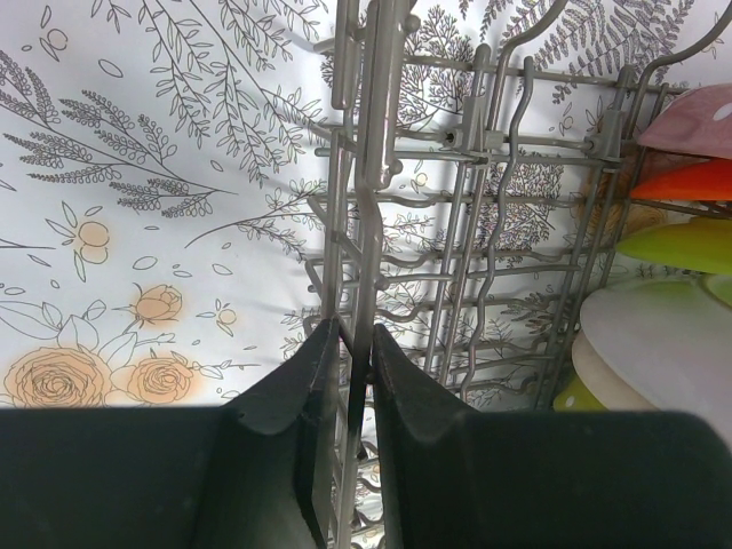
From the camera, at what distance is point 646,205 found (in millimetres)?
252

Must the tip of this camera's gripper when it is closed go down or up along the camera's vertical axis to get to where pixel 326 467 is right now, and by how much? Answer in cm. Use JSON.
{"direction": "down", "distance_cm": 2.5}

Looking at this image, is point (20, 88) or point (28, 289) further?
point (28, 289)

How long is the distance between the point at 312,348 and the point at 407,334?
0.131 metres

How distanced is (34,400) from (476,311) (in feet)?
0.711

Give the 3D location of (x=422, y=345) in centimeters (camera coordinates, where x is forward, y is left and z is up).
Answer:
(24.7, -3.6, -3.7)

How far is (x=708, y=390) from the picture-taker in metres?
0.158

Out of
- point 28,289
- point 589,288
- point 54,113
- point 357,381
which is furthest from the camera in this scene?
point 589,288

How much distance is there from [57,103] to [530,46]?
0.623ft

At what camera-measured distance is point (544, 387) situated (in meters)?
0.292

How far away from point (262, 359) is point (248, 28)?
143 millimetres

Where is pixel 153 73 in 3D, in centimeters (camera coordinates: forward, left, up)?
(15.8, 7.2, 7.3)

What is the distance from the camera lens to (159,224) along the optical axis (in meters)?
0.179

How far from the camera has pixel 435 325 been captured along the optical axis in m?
0.234

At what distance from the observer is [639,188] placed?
215 millimetres

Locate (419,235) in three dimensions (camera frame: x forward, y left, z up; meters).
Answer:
(0.219, -0.030, 0.021)

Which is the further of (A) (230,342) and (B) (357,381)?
(A) (230,342)

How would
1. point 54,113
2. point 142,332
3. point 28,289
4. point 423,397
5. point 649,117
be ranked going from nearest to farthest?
point 423,397 < point 54,113 < point 28,289 < point 142,332 < point 649,117

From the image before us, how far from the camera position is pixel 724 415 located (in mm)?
151

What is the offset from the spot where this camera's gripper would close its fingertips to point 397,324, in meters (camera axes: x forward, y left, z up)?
(0.086, -0.023, -0.006)

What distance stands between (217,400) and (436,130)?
0.542 feet

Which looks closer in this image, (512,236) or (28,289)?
(28,289)

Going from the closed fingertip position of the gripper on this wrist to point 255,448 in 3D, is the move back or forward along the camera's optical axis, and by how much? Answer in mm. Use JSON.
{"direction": "back", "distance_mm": 106}

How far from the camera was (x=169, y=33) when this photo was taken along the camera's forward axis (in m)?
0.154

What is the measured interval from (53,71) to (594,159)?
235 mm

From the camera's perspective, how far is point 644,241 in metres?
0.219

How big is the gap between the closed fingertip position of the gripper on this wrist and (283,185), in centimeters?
7.5
